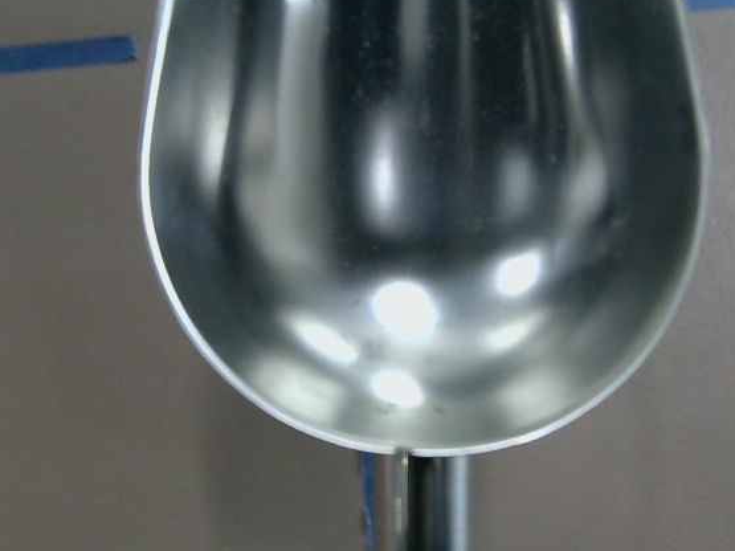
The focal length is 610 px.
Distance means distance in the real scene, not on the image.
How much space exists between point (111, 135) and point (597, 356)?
0.595 ft

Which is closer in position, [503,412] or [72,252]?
[503,412]

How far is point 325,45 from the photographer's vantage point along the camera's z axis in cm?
13.7

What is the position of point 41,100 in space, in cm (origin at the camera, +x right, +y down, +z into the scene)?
(-11.7, -6.3, 21.9)

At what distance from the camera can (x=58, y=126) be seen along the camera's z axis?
0.219m

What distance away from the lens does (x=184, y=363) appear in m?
0.221

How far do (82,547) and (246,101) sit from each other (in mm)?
175

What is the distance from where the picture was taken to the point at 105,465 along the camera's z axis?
218 mm

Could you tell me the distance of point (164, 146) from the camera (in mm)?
131

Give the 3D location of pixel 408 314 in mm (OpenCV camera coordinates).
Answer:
(9, 8, 132)

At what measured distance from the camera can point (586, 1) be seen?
0.136 meters

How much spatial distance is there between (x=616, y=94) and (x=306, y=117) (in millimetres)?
69

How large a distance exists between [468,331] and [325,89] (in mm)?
62

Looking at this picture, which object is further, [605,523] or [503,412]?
[605,523]

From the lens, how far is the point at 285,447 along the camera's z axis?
222 mm

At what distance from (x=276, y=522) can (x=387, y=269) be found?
0.131m

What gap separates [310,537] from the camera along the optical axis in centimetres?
22.2

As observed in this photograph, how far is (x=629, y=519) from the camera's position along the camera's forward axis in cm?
23.0

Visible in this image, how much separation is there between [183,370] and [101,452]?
0.135 ft

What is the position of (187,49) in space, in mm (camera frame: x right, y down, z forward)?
(-40, -50, 135)

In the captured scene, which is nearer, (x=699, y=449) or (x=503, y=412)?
(x=503, y=412)
